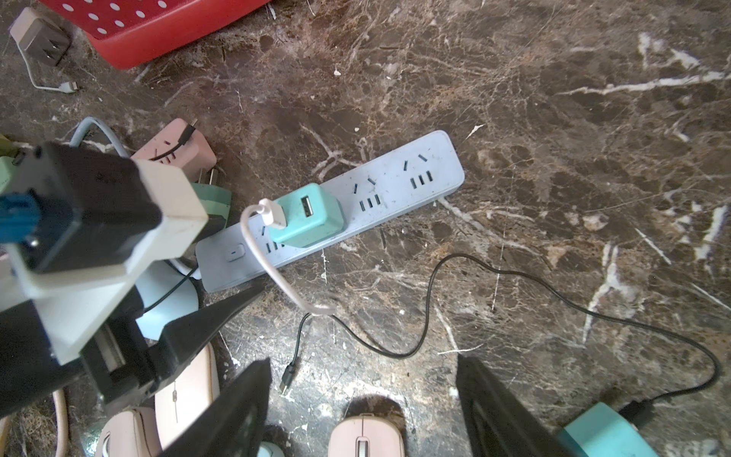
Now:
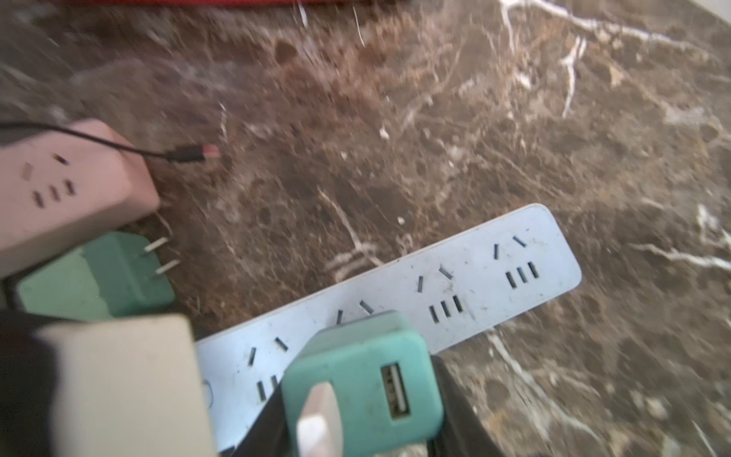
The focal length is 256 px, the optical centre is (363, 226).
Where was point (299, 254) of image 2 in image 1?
[295, 168]
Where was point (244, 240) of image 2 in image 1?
[263, 168]
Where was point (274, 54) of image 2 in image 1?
[260, 47]
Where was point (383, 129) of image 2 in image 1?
[336, 70]
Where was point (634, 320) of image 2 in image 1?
[566, 155]
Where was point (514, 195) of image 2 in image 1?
[443, 85]
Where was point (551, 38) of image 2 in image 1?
out of view
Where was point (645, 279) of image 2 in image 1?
[577, 119]
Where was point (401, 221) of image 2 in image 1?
[357, 129]
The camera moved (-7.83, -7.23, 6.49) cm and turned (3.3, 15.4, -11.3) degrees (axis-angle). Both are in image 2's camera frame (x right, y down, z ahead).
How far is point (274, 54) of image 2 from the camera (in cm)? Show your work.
In image 1: (260, 47)
Lens distortion: small, but non-square pixels can throw off triangulation
Depth ≈ 17.5 cm
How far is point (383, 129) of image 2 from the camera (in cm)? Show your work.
In image 1: (336, 70)
Lens distortion: small, but non-square pixels can throw off triangulation
Depth ≈ 17.5 cm
